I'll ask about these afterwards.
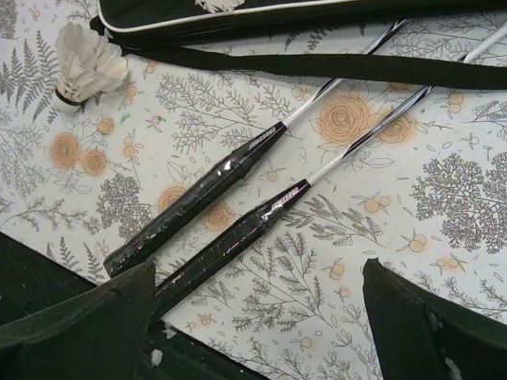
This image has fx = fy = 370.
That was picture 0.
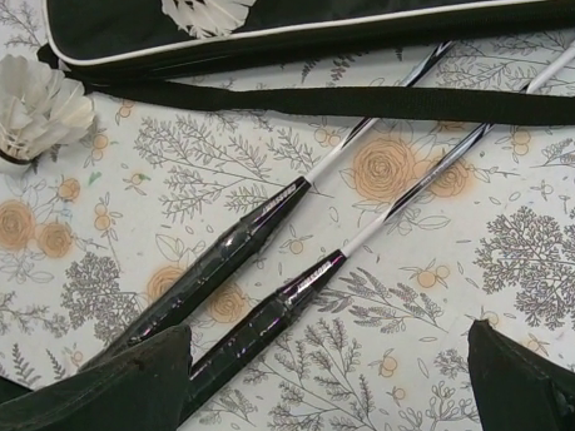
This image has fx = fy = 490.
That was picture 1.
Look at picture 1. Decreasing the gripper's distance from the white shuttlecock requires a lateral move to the left.
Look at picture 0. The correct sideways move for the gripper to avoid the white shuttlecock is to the right.
